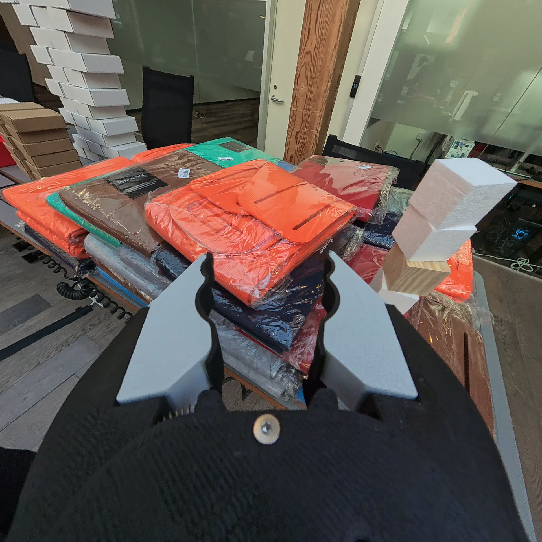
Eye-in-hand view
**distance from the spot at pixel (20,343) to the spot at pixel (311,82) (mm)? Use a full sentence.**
The distance separating the spot at pixel (20,343) and the spot at pixel (311,82) is roughly 1963 mm.

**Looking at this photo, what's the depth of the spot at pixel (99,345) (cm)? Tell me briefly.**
The spot at pixel (99,345) sits 123.1 cm from the camera.

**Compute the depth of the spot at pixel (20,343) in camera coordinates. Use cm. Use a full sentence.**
Measured from the camera, the spot at pixel (20,343) is 119.6 cm away.

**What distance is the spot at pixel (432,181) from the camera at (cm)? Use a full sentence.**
The camera is separated from the spot at pixel (432,181) by 22.5 cm.

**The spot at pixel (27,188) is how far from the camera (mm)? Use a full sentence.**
Seen from the camera, the spot at pixel (27,188) lies at a depth of 589 mm.

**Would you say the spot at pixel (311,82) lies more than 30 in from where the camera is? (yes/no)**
Yes

